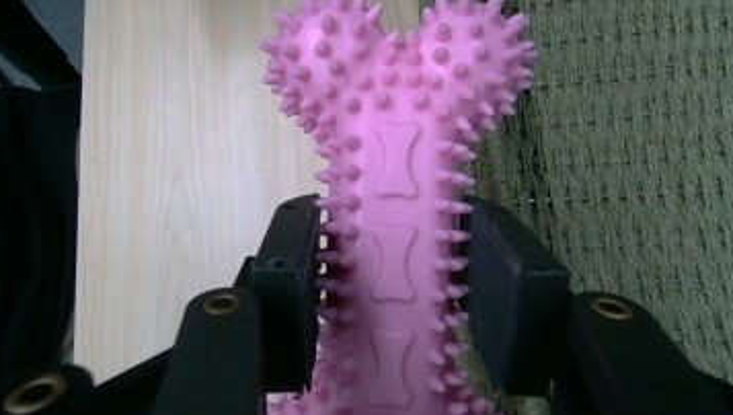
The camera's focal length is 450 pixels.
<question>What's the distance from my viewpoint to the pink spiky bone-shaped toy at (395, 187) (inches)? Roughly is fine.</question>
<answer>3 inches</answer>
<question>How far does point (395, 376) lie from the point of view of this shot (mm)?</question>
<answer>74 millimetres</answer>
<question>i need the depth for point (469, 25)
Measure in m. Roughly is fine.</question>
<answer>0.07 metres</answer>
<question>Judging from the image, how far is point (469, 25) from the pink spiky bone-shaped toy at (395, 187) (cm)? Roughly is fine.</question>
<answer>3 centimetres</answer>
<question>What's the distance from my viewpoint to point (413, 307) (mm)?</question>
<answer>74 millimetres</answer>
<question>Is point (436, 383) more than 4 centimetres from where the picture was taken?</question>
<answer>yes</answer>
